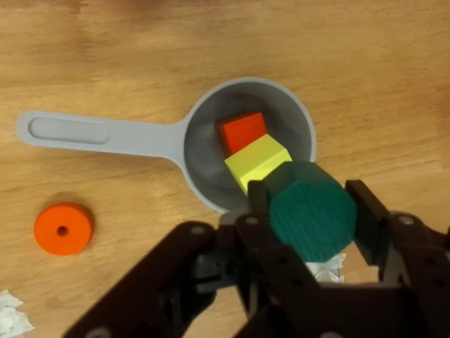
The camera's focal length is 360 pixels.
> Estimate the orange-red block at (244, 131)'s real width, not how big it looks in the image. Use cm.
Roughly 2.0 centimetres
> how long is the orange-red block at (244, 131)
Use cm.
Roughly 3.1 centimetres
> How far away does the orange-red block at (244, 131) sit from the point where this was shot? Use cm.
Roughly 24.1 centimetres
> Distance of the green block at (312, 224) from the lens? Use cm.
Roughly 15.6 centimetres
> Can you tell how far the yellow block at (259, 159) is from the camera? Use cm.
Roughly 21.7 centimetres
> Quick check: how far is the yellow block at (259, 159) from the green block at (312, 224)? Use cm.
Roughly 7.0 centimetres
